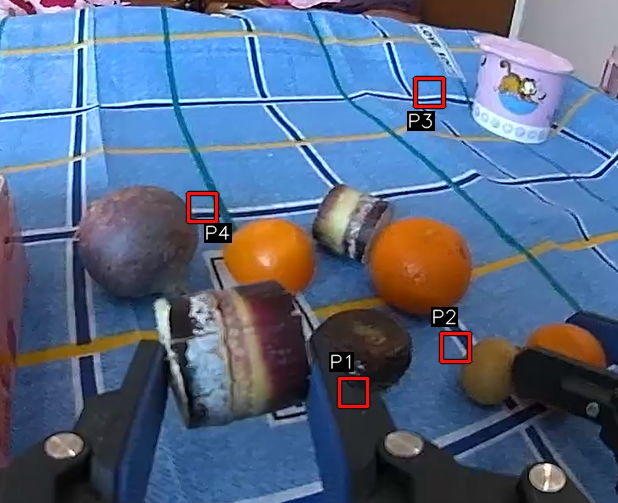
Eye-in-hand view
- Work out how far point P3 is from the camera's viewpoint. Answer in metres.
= 0.476
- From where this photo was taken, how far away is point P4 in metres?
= 0.258
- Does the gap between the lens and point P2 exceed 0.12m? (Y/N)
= Y
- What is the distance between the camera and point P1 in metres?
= 0.097
